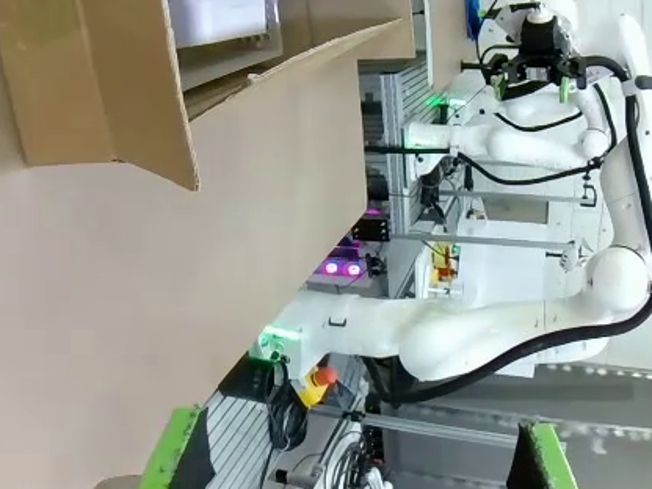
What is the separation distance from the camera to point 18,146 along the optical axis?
405 millimetres

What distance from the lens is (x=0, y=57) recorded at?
376mm

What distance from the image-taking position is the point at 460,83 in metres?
2.672

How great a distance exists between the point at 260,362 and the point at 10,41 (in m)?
0.729

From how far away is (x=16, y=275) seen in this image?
41.3 cm

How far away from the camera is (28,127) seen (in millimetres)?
397

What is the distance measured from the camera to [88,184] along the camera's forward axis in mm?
483

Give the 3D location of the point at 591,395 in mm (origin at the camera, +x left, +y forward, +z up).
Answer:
(-1856, 3559, -1025)

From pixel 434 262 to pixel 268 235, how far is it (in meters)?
1.447

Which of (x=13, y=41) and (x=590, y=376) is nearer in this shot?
(x=13, y=41)

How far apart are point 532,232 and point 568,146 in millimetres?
381

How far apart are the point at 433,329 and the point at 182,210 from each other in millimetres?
504

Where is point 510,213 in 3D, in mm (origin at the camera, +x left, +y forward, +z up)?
(-877, 2615, 154)

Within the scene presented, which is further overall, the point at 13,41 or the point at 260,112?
the point at 260,112

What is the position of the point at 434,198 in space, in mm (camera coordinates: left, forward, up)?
(-435, 2245, 188)

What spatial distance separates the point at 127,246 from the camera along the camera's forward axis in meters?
0.538

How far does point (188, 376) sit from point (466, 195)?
7.064 feet

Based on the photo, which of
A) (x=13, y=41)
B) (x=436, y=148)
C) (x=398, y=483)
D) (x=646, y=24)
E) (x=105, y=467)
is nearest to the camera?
(x=13, y=41)

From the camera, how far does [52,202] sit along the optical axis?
44.5 cm

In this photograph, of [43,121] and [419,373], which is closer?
[43,121]

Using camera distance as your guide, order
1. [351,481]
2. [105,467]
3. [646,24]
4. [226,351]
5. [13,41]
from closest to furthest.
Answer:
[13,41], [105,467], [226,351], [351,481], [646,24]

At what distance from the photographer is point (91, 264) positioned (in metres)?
0.493

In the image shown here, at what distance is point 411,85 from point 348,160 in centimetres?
108.0
